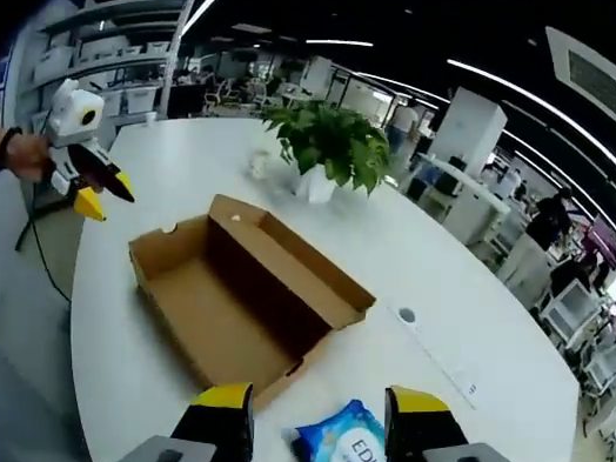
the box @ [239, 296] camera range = 38.9 centimetres.
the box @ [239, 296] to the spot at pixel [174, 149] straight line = 78.1 centimetres.
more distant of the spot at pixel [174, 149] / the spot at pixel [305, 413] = The spot at pixel [174, 149].
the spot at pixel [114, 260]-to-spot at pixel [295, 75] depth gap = 519.2 centimetres.
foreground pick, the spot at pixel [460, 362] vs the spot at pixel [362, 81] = The spot at pixel [460, 362].
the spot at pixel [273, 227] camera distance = 52.7 centimetres.
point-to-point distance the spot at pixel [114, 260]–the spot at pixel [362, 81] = 684.3 centimetres.
